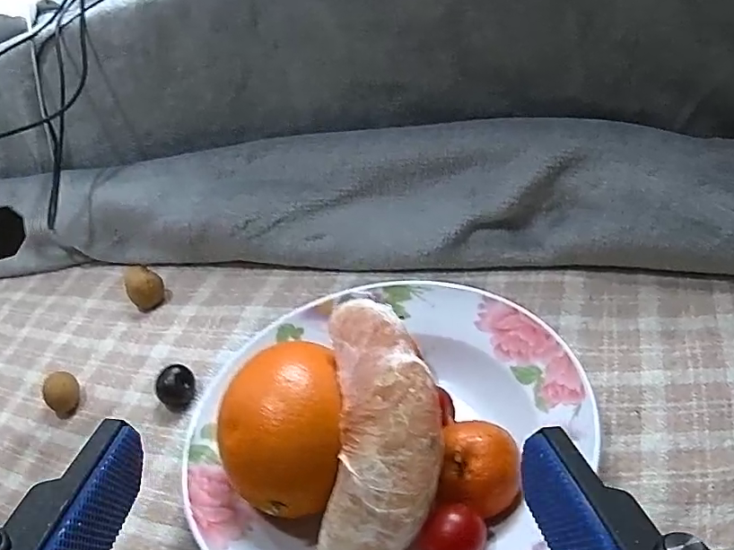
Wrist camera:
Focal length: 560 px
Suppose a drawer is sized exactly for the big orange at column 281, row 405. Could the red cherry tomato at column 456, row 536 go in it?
yes

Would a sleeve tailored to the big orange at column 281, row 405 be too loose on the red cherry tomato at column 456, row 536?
yes

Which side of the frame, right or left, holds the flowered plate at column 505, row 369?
right

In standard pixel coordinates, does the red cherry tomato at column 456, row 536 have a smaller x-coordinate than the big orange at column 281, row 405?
no

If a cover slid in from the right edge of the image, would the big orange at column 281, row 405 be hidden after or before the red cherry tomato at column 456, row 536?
after

